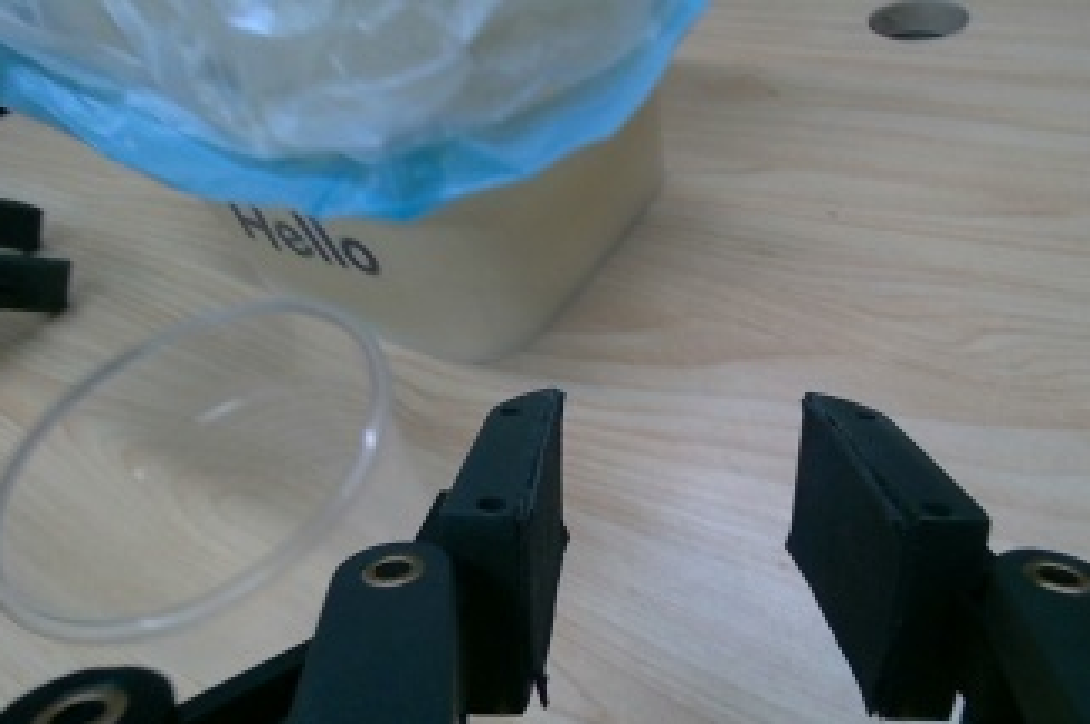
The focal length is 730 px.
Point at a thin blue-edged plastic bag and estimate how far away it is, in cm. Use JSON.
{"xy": [320, 108], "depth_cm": 16.4}
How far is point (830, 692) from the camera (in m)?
0.170
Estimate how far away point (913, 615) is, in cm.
7.4
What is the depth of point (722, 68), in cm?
37.8
